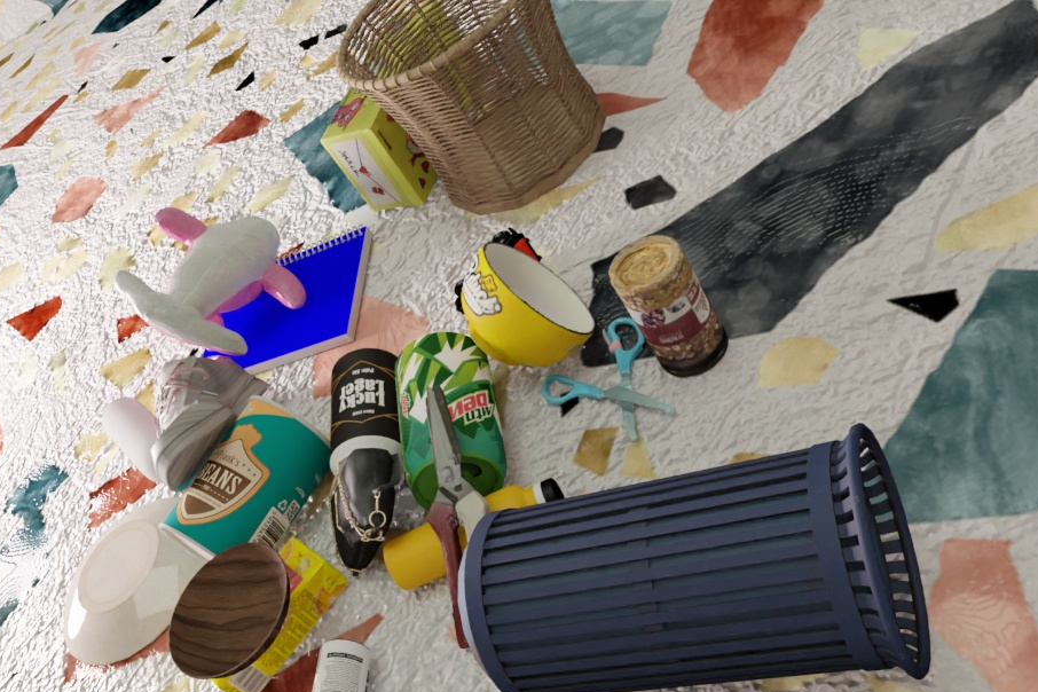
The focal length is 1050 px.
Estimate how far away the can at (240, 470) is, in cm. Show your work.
Edges: (304, 423), (204, 554)
True span ≈ 15.0 cm
Span in the image = √((304 − 204)² + (554 − 423)²) = 165 px
Depth = focal length × true span / span in the image = 1050 × 15.0 / 165 = 95.5 cm
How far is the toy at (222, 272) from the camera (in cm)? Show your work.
Edges: (116, 285), (303, 285)
True span ≈ 20.4 cm
Span in the image = 303 − 116 = 187 px
Depth = focal length × true span / span in the image = 1050 × 20.4 / 187 = 114.5 cm
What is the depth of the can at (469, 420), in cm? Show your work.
Edges: (455, 332), (482, 495)
True span ≈ 13.7 cm
Span in the image = √((482 − 455)² + (495 − 332)²) = 165 px
Depth = focal length × true span / span in the image = 1050 × 13.7 / 165 = 87.2 cm
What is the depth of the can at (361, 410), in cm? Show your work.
Edges: (390, 352), (333, 471)
True span ≈ 11.8 cm
Span in the image = √((390 − 333)² + (471 − 352)²) = 132 px
Depth = focal length × true span / span in the image = 1050 × 11.8 / 132 = 93.9 cm
